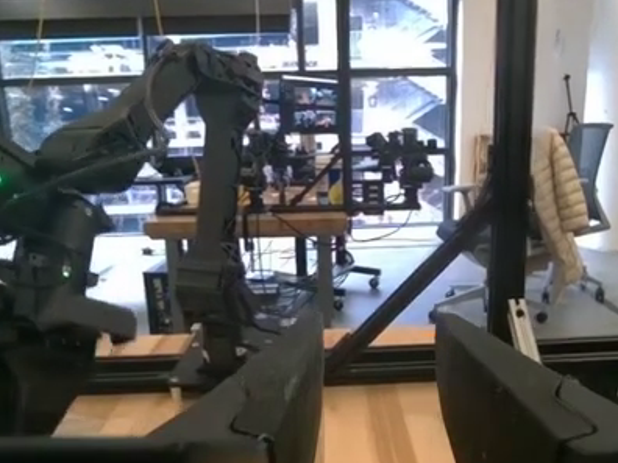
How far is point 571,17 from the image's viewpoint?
12.920ft

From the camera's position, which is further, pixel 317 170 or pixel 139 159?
pixel 317 170

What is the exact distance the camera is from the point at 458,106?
4375 mm

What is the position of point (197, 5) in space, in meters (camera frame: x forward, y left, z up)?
(4.250, 0.906, 1.852)

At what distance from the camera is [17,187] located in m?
0.385

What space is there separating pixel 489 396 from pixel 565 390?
0.011 m

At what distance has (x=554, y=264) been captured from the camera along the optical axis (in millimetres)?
2882

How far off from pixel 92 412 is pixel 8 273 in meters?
0.302

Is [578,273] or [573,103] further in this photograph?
[573,103]

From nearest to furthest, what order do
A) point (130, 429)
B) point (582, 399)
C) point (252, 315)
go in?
point (582, 399)
point (130, 429)
point (252, 315)

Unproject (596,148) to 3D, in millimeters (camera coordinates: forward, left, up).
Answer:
(3249, -1917, 551)

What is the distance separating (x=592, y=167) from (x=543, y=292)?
35.35 inches

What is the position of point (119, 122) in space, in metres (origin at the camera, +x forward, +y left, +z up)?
(0.462, 0.167, 0.097)

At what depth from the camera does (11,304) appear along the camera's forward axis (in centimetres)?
37.3

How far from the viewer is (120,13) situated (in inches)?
168.52

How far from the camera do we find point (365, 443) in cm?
51.5

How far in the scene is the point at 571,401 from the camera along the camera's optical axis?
6.4 centimetres

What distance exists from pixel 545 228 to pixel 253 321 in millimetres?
2499

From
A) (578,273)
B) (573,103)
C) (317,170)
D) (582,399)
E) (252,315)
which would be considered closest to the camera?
(582,399)

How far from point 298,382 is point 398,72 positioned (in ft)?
15.160

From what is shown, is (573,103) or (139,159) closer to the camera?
(139,159)

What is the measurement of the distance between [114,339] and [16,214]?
117 millimetres

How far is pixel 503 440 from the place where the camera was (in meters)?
0.070
